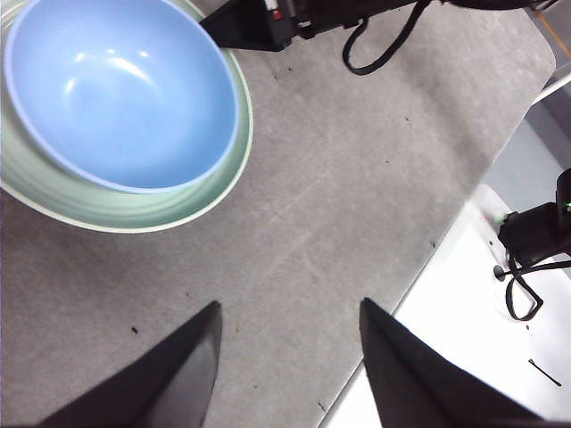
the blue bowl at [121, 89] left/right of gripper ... left
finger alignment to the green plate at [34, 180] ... left by 15.4 centimeters / up by 0.5 centimeters
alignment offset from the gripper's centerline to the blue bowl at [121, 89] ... left by 13.0 centimeters / up by 5.2 centimeters
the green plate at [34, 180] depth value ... 24.2 centimeters
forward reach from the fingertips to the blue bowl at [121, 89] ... 21.8 centimeters
